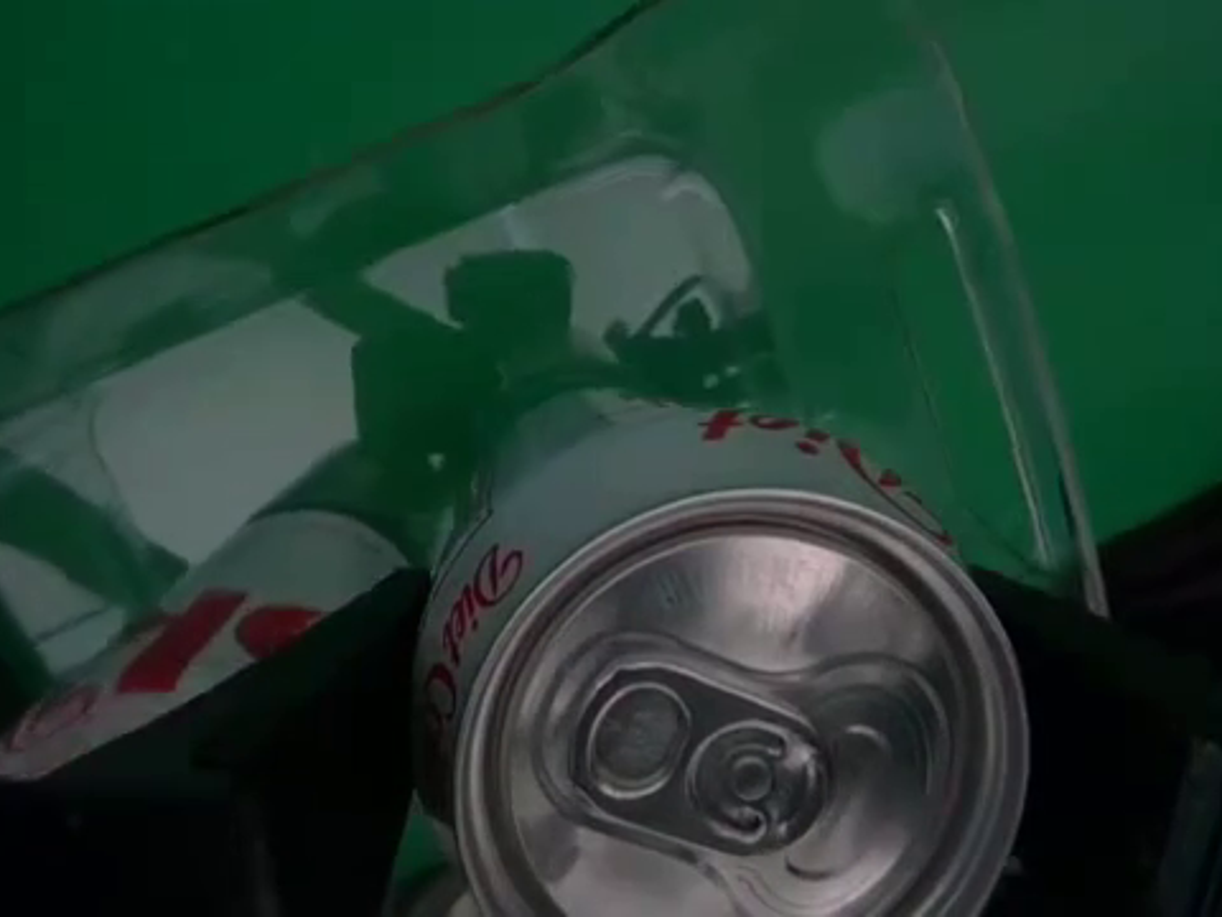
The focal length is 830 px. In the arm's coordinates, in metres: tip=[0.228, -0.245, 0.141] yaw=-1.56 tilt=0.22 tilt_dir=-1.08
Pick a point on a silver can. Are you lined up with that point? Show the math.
Silver can: at (729, 686)
Spot straight below the gripper: (677, 609)
Error right in the picture ≈ -0.004 m
Error up in the picture ≈ 0.007 m (as if seen from straight overhead; perspective puts the point's pixel below the landing spot)
Picture right, in the arm's axes = (cos(yaw), sin(yaw)) = (cos(-1.56), sin(-1.56)) = (0.011, -1.000)
Picture up, in the arm's axes = (-sin(yaw), cos(yaw)) = (1.000, 0.011)
Move = error right × picture right + error up × picture up = -0.004 × (0.011, -1.000) + 0.007 × (1.000, 0.011) = (0.007, 0.004) m
Target = tip + move = (0.228, -0.245) + (0.007, 0.004) = (0.235, -0.241) m
Length of the move = √(0.007² + 0.004²) = 0.008 m
Lined up (within 0.02 m)? 0.008 < 0.02, so yes
